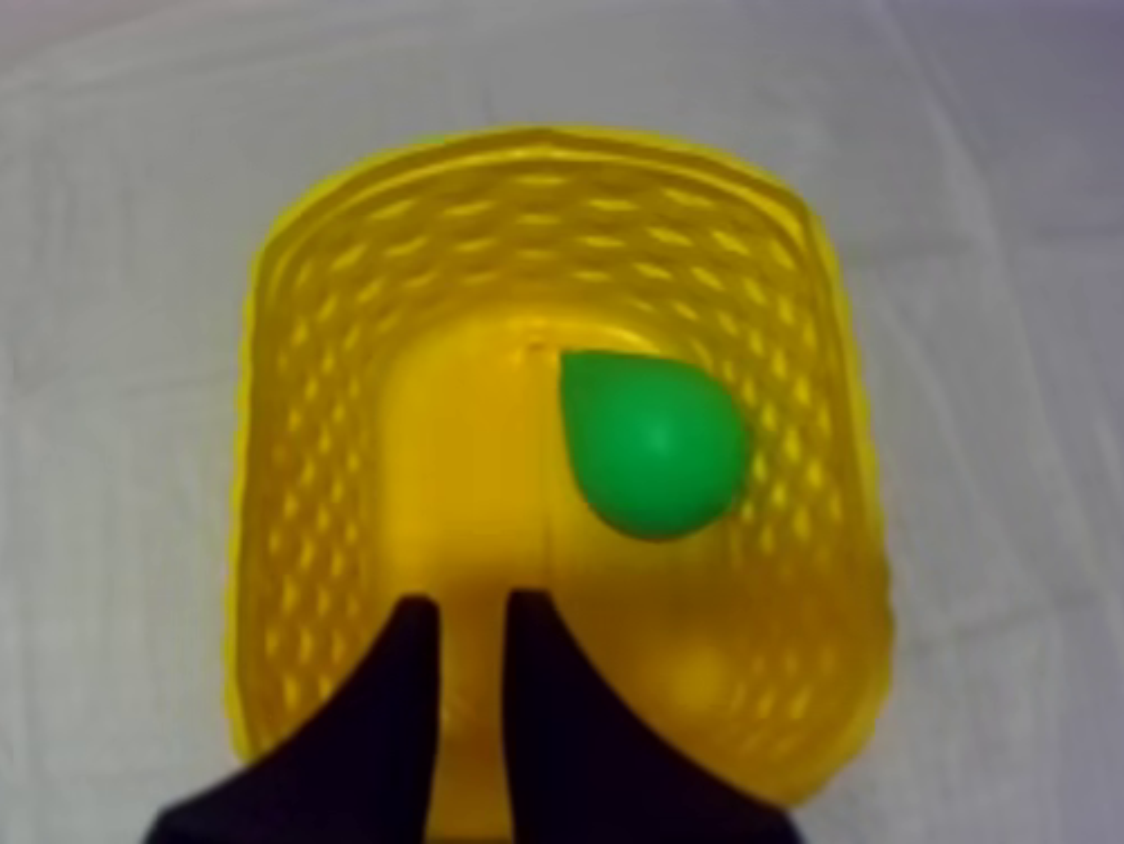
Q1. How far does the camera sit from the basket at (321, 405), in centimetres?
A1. 28.3 centimetres, roughly.

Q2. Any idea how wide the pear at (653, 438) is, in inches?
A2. Approximately 2.5 inches.

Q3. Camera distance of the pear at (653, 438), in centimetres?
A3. The pear at (653, 438) sits about 28.8 centimetres away.

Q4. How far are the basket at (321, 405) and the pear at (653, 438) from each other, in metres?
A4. 0.111 metres or so.

